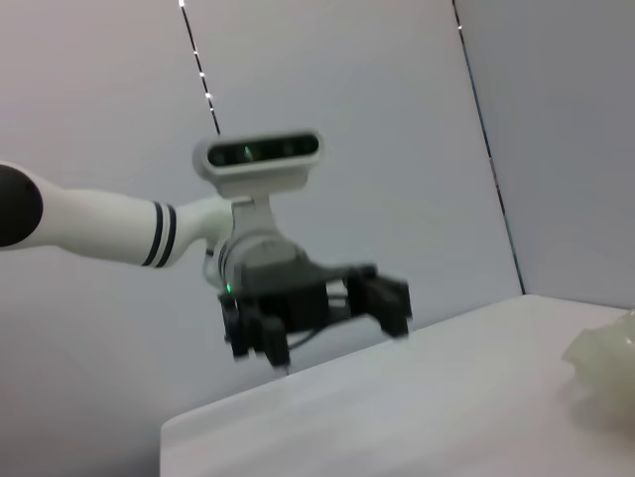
Estimate how far from the lens pixel (210,342) is. Give it in centimetres. A rough figure will do. -> 88 cm
Give the depth of pixel (391,356) relative to the camera. Give it in centimetres. A rough figure will do. -> 85 cm
which is nearer, pixel (316,435) or pixel (493,180) -> pixel (316,435)
Let me know the depth of pixel (58,179). Give it in centimetres. A rough figure will do. -> 83 cm
Where along the depth axis is pixel (282,45), counting from the camera (centimetres)? A rough figure will do. -> 90 cm
Estimate depth: pixel (50,296). Give it in centimetres. A rough figure will do. -> 83 cm
I'd like to know the distance between pixel (282,45) and pixel (316,435). Give it in centimetres. A rough figure will do. -> 56 cm
